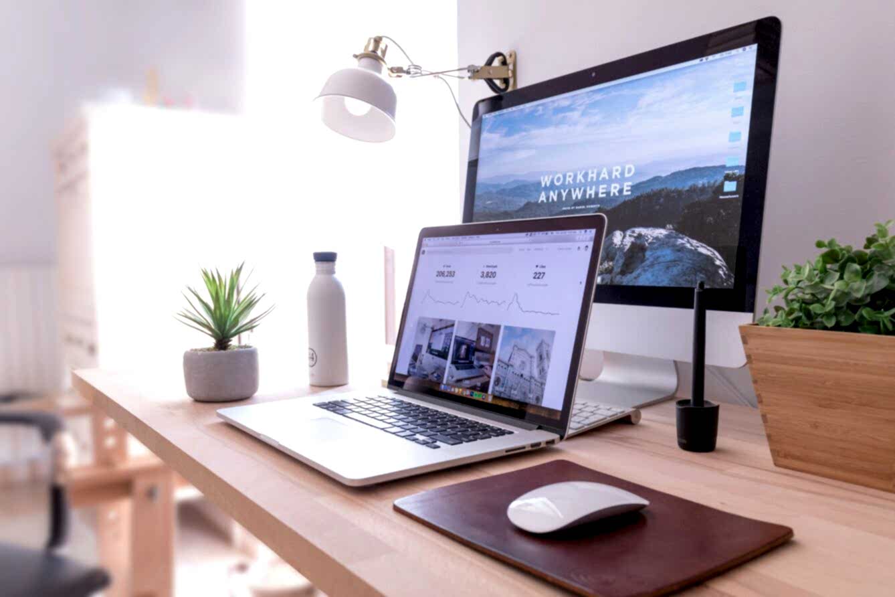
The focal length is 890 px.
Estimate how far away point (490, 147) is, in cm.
129.7
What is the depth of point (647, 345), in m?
1.07
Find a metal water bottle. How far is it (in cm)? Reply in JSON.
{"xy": [326, 325], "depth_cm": 124.7}
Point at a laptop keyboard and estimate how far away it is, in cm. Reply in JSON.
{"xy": [413, 421], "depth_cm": 96.7}
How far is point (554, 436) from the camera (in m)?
0.92
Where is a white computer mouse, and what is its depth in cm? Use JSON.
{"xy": [569, 506], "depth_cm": 68.3}
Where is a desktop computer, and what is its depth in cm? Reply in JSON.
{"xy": [646, 191], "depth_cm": 109.1}
